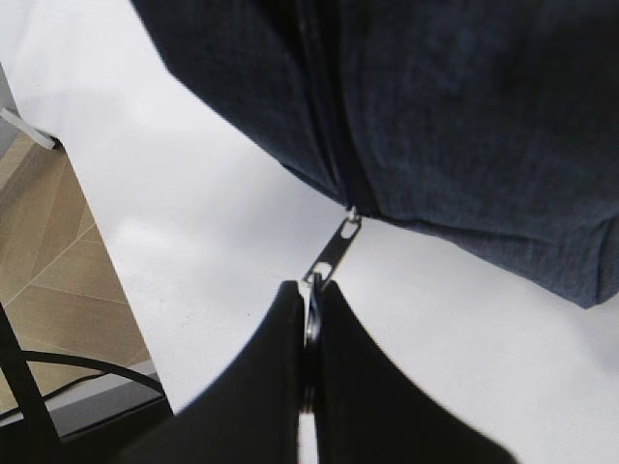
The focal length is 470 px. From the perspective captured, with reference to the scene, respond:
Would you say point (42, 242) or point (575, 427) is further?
point (42, 242)

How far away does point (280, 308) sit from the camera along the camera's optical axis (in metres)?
0.100

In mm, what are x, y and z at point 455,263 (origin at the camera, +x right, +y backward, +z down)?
(59, -194, 20)

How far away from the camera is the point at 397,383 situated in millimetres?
75

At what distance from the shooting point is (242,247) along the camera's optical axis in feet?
0.783

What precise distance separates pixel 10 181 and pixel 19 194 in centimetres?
8.8

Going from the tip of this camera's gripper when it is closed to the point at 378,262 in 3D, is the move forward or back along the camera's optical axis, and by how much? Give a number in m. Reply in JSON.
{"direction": "forward", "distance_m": 0.087}

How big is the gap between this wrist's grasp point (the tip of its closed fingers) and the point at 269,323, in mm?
28

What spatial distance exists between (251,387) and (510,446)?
0.449 feet

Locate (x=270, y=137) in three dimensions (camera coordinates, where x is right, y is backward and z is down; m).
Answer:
(-0.009, -0.099, -0.016)

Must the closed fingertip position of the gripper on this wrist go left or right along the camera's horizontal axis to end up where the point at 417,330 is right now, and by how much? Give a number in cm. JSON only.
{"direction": "right", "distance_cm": 4.4}

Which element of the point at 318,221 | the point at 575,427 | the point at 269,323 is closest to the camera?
the point at 269,323

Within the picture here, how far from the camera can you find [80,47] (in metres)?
0.340

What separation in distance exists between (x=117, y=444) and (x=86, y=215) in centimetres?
103.3

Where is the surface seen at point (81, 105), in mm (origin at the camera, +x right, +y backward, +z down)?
(-154, -321, -73)

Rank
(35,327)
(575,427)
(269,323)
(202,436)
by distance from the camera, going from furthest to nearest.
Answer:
(35,327), (575,427), (269,323), (202,436)

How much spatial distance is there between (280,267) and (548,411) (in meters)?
0.123

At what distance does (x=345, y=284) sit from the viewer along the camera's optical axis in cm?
21.1

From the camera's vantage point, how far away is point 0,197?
1.604 m

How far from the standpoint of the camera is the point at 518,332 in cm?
17.8

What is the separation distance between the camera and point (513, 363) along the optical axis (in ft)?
0.579

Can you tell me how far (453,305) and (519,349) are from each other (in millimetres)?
28

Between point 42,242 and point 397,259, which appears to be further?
point 42,242

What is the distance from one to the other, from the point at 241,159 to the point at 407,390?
0.197m

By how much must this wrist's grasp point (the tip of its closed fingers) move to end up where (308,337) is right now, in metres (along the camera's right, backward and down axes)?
(0.000, 0.015, 0.002)

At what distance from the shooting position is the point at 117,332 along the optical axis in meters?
1.251

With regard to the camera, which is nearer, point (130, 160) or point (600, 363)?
point (600, 363)
